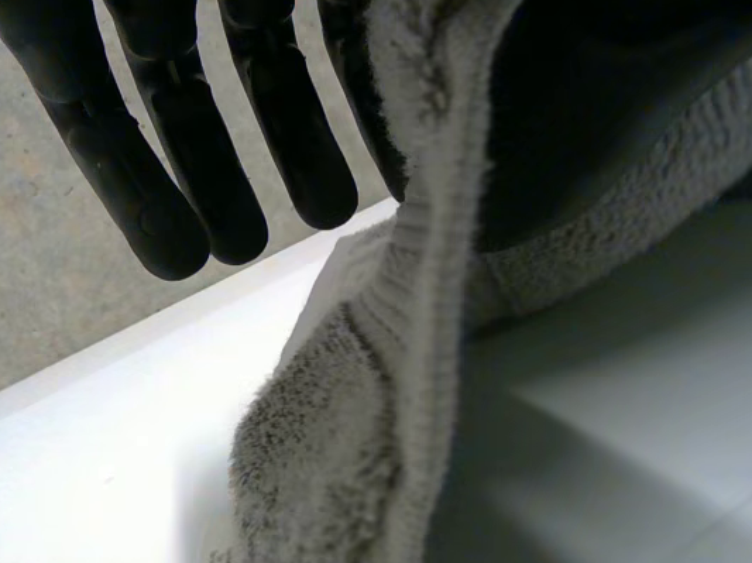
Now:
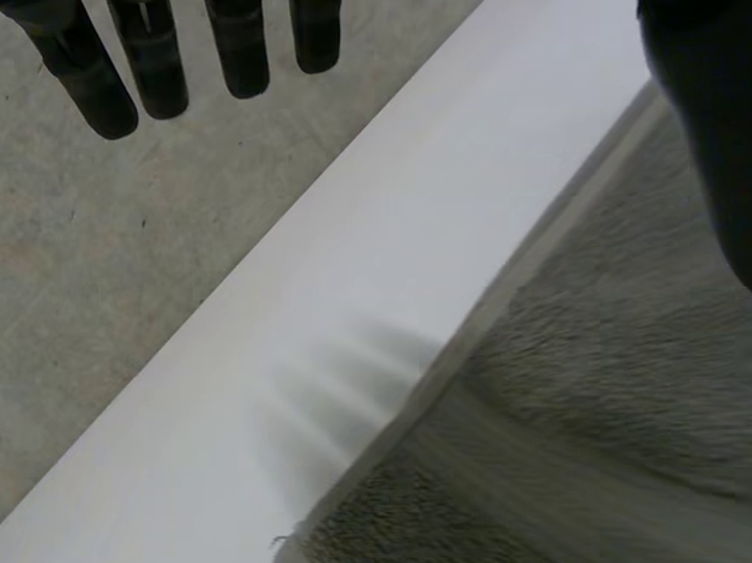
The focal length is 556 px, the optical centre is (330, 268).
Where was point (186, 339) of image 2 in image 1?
[122, 337]
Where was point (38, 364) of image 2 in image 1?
out of view
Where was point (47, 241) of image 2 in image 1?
[38, 205]
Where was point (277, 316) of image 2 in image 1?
[183, 337]
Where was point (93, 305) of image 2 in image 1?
[57, 276]
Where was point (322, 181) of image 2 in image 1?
[312, 238]
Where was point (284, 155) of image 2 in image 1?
[286, 203]
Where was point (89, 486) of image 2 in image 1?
out of view
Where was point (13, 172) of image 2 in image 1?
[33, 136]
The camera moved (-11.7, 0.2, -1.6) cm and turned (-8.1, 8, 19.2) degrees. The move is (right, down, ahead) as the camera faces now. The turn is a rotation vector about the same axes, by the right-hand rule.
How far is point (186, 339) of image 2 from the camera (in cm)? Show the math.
Match in image 1: (122, 337)
Lens distortion: small
With the camera's turn undone = (122, 337) rotated by (8.1, -8, -19.2) degrees = (57, 342)
Disparity in x = 57 − 186 = -129 px
Pixels from centre = 57 − 330 = -273 px
Depth = (focal length × move right − pixels from centre × move ahead) ÷ disparity = (556 × (-11.7) − (-273) × (-1.6)) ÷ (-129) = (-6505.2 − 436.8) ÷ (-129) = -6942 ÷ (-129) = 53.8 cm
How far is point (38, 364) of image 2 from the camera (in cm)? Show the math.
Match in image 1: out of view, so can't triangulate
Depth ≈ 52.2 cm
